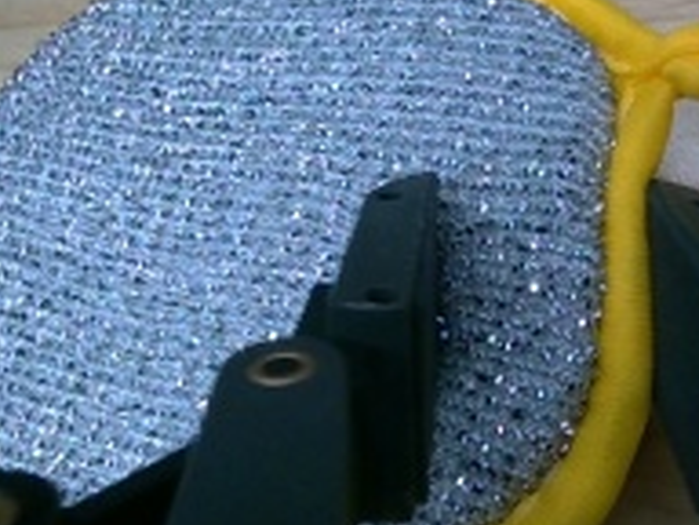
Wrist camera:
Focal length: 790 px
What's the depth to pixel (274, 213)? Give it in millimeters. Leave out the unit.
113
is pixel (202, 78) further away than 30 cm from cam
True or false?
false
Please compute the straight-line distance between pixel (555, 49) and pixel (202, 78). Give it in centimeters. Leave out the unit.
5.5
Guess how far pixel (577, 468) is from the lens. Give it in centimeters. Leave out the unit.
8.4
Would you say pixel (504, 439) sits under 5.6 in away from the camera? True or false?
true
